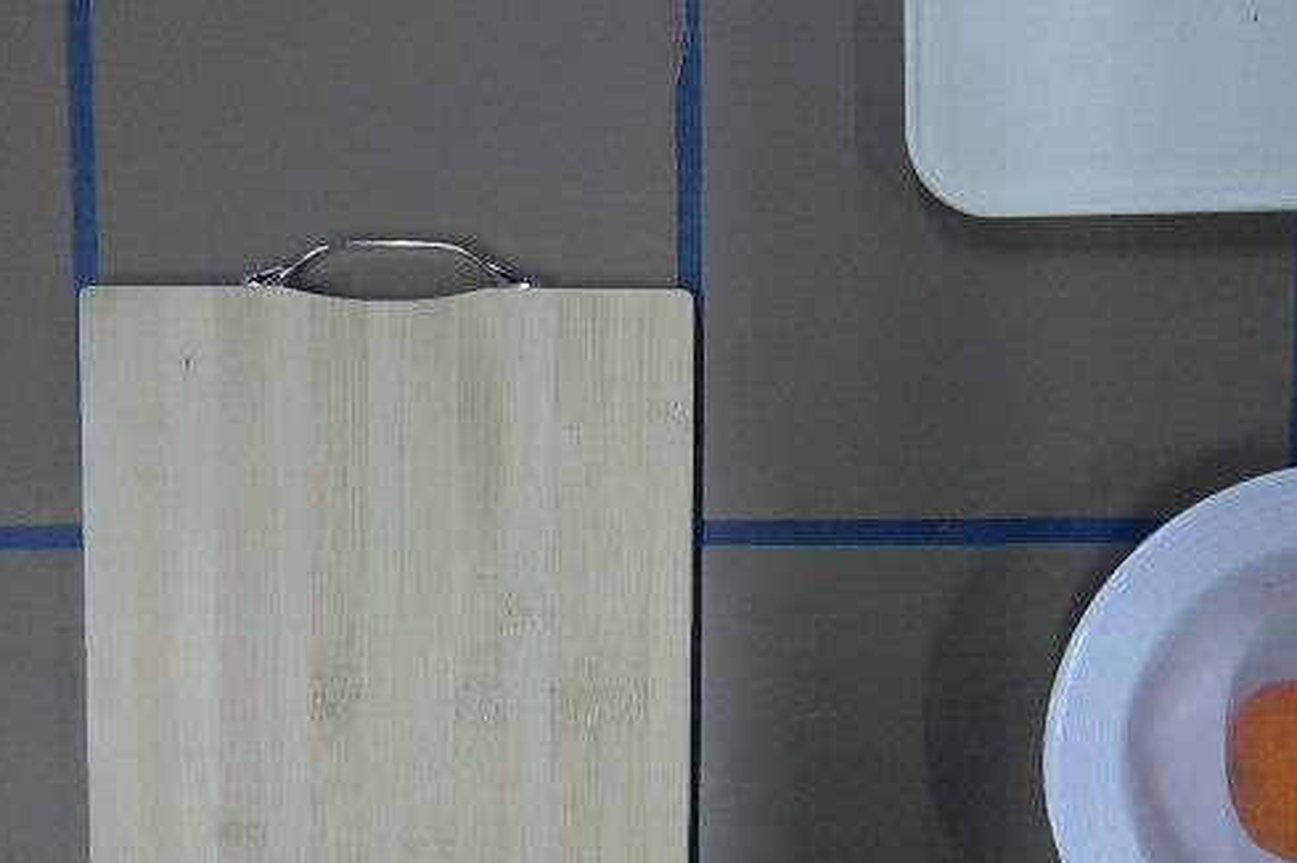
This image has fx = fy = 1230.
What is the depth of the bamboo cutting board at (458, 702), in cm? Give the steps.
Real span ≈ 24.3 cm
Edges: (87, 699), (688, 704)
Span in the image = √((688 − 87)² + (704 − 699)²) = 601 px
Distance = focal length × real span ÷ span in the image = 1230 × 24.3 ÷ 601 = 49.7 cm
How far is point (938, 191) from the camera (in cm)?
46.9
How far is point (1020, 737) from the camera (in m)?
0.496
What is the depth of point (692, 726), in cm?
49.3
